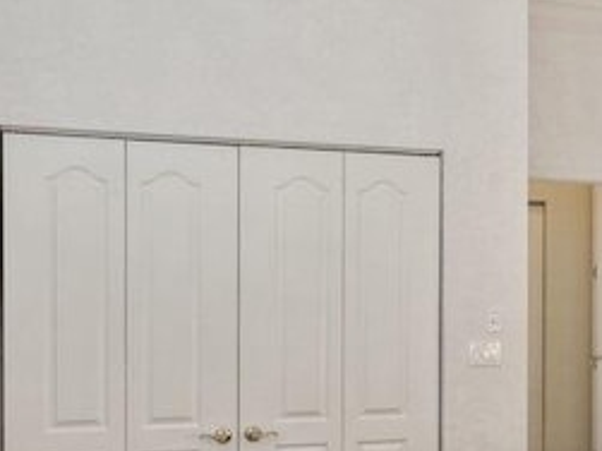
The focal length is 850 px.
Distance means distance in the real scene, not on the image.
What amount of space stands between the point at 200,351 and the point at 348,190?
38.0 inches

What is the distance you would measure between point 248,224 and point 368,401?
0.96m

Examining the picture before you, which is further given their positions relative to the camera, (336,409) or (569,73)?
(569,73)

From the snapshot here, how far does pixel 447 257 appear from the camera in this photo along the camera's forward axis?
3955 millimetres

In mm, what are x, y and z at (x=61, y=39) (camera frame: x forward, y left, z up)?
(3853, 935, 737)

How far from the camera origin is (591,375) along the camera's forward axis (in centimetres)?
582

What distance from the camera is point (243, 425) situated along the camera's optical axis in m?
3.79

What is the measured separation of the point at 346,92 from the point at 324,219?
0.58 metres

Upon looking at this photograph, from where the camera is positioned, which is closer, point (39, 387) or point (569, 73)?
point (39, 387)

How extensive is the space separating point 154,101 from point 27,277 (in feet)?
2.91

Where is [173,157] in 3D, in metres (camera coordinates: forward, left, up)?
(3.88, 0.51, 0.28)

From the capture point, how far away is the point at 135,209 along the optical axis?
3.83 meters

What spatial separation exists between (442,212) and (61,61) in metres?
1.71

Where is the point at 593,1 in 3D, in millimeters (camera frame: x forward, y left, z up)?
(4566, -1588, 1225)

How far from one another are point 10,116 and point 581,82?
2.83 metres

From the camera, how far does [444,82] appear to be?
4047mm

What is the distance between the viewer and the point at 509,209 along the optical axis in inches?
158

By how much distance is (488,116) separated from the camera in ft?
13.3

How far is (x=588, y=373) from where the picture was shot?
588cm

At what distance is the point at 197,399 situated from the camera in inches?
149
